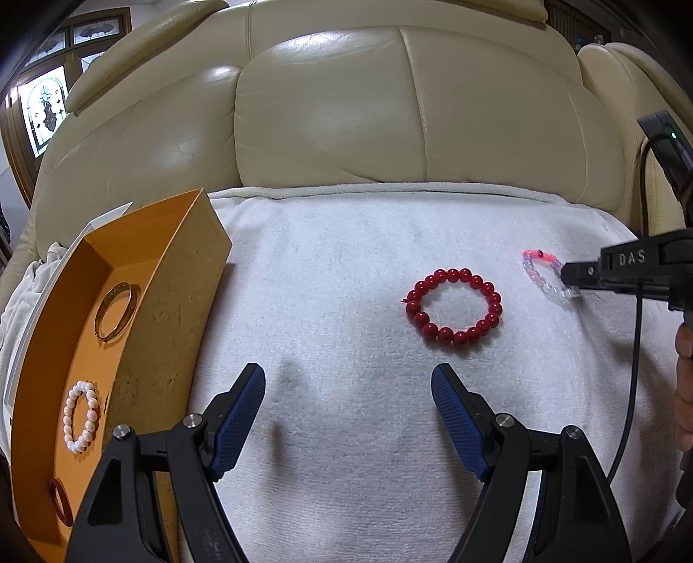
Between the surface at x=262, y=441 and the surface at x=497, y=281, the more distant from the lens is the surface at x=497, y=281.
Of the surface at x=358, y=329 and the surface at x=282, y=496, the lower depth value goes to the surface at x=282, y=496.
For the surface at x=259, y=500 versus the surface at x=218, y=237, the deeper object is the surface at x=218, y=237.
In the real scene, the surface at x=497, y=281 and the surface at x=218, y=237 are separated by 8.4in, point to point.
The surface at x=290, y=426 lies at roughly 4.9in from the camera.
